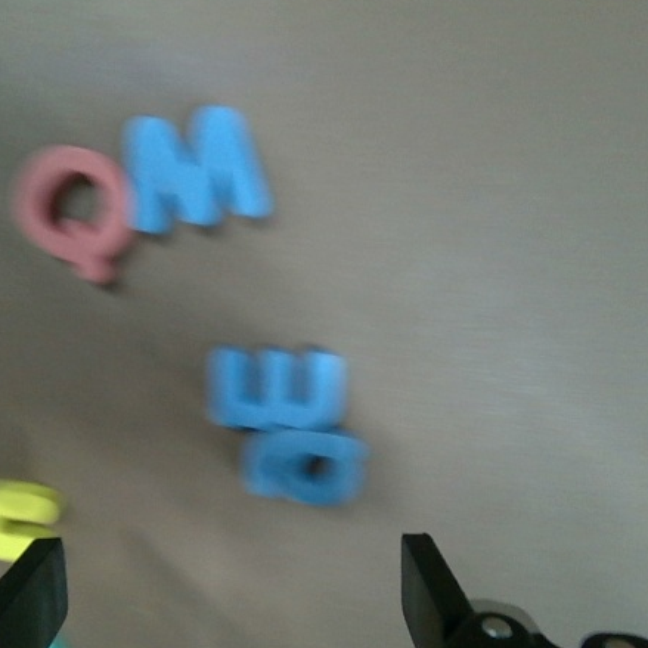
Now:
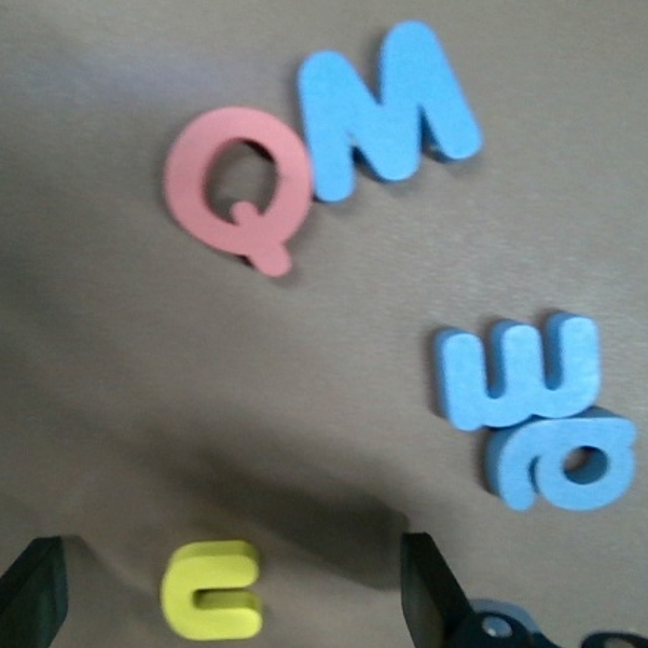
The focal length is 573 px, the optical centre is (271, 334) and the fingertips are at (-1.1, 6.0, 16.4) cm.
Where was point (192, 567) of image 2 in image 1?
[5, 500]
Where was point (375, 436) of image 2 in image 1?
[160, 420]
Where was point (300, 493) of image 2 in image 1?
[100, 457]
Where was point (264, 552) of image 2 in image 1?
[68, 500]
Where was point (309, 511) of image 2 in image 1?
[105, 472]
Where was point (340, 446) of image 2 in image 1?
[132, 423]
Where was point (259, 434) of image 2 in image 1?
[72, 404]
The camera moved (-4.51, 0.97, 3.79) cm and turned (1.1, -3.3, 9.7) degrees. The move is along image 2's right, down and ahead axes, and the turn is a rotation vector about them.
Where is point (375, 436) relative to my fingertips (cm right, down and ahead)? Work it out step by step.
Same point in image 1: (160, 420)
Lens distortion: small
Without the rotation = (160, 420) rotated by (-1.1, 3.3, -9.7) degrees = (210, 445)
Disparity in x = 210 - 375 = -165 px
Pixels from centre = 210 - 271 = -61 px
Depth = (focal length * move right - pixels from centre * move ahead) / disparity = (573 * (-4.51) - (-61) * 3.79) / (-165) = (-2584.23 - (-231.19)) / (-165) = -2353.04 / (-165) = 14.3 cm
Right of the camera = (x - centre x) * depth / focal length = (375 - 271) * 14.3 / 573 = 2.6 cm
Down from the camera = (y - centre y) * depth / focal length = (436 - 334) * 14.3 / 573 = 2.5 cm
Offset = (right, down, depth) - fingertips = (2.6, 2.5, 14.3) - (-1.1, 6.0, 16.4) = (3.7, -3.5, -2.1) cm
Would the fingertips close on that exact spot? no
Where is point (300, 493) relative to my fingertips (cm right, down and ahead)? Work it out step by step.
Same point in image 1: (100, 457)
Lens distortion: small
Without the rotation = (100, 457) rotated by (-1.1, 3.3, -9.7) degrees = (158, 491)
Disparity in x = 158 - 300 = -142 px
Pixels from centre = 158 - 271 = -113 px
Depth = (focal length * move right - pixels from centre * move ahead) / disparity = (573 * (-4.51) - (-113) * 3.79) / (-142) = (-2584.23 - (-428.27)) / (-142) = -2155.96 / (-142) = 15.2 cm
Right of the camera = (x - centre x) * depth / focal length = (300 - 271) * 15.2 / 573 = 0.8 cm
Down from the camera = (y - centre y) * depth / focal length = (493 - 334) * 15.2 / 573 = 4.2 cm
Offset = (right, down, depth) - fingertips = (0.8, 4.2, 15.2) - (-1.1, 6.0, 16.4) = (1.9, -1.8, -1.2) cm
Would the fingertips close on that exact spot? no
